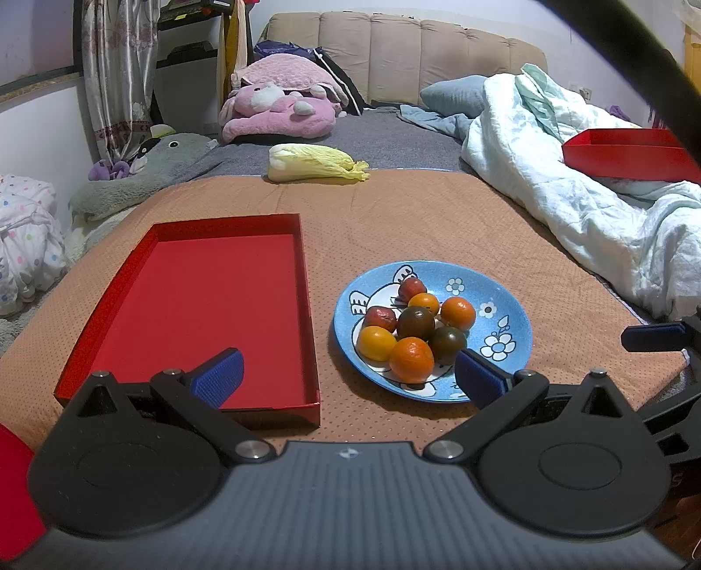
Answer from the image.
lens-to-surface at <161, 470> distance:
0.045 m.
farther from camera (the surface at <283, 192> vs the blue patterned plate at pixel <503, 302>):
The surface at <283, 192>.
camera range gap the pale cabbage at pixel <316, 162> over the empty red tray at pixel <210, 302>:
0.287 m.
which farther the surface at <261, 127> or the white-green quilt at pixel <591, 188>:
The surface at <261, 127>.
estimated depth of the surface at <561, 171>:
0.513 m.
farther target (the surface at <107, 346>, the surface at <527, 81>):
The surface at <527, 81>.
distance from the empty red tray at pixel <210, 302> to the surface at <261, 127>:
0.746 m.
camera range to the surface at <375, 45>:
1.596 m.
